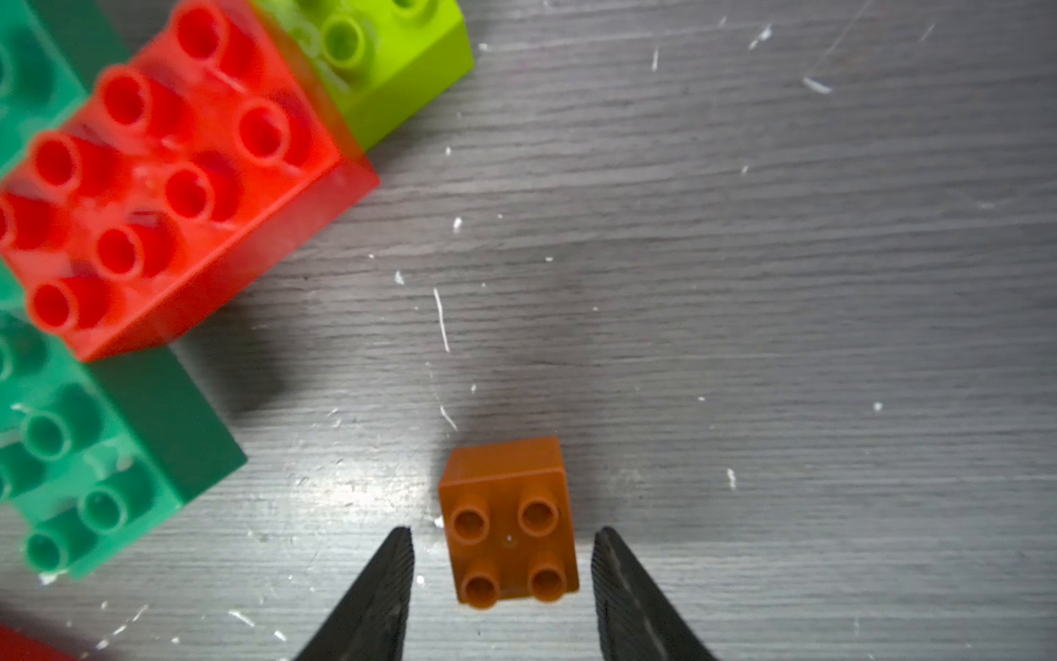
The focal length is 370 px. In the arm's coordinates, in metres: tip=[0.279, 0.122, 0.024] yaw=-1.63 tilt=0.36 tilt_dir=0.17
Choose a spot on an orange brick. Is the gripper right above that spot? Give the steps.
Orange brick: at (508, 524)
Spot straight below the gripper: (511, 544)
Error right in the picture ≈ -0.001 m
Error up in the picture ≈ 0.010 m
Picture right, in the arm's axes = (cos(yaw), sin(yaw)) = (cos(-1.63), sin(-1.63)) = (-0.059, -0.998)
Picture up, in the arm's axes = (-sin(yaw), cos(yaw)) = (0.998, -0.059)
Move = error right × picture right + error up × picture up = -0.001 × (-0.059, -0.998) + 0.010 × (0.998, -0.059) = (0.010, 0.000) m
New position = tip + move = (0.279, 0.122) + (0.010, 0.000) = (0.289, 0.122) m
Length of the move = √(0.010² + 0.000²) = 0.010 m
Lined up (within 0.02 m)? 0.010 < 0.02, so yes
